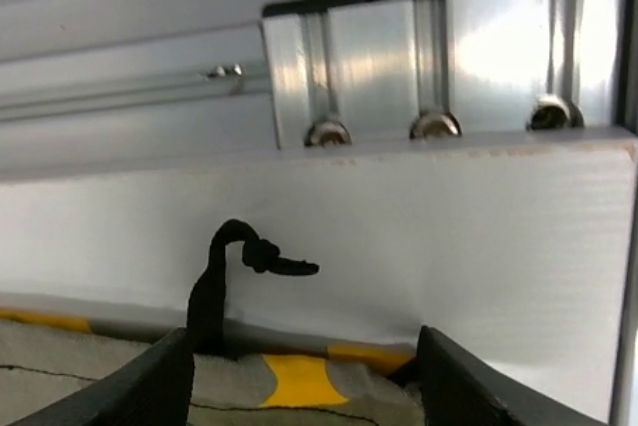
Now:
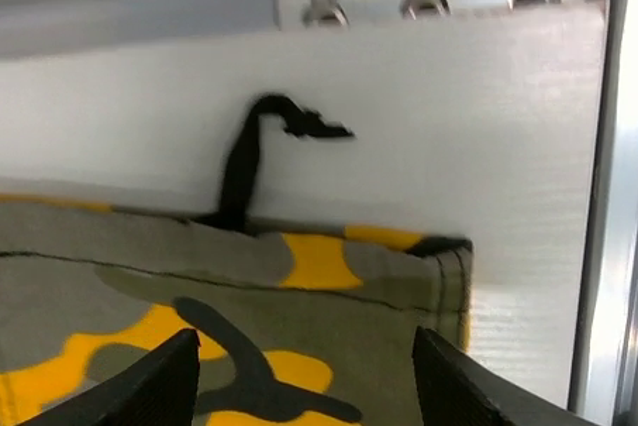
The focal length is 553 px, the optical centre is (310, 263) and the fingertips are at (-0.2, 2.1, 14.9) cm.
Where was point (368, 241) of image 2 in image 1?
[352, 361]
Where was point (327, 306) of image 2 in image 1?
[313, 424]
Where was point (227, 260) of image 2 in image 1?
[208, 383]
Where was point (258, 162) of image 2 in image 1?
[226, 292]
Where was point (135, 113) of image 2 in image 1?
[114, 235]
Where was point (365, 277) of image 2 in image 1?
[350, 395]
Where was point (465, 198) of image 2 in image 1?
[462, 323]
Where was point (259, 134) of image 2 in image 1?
[226, 264]
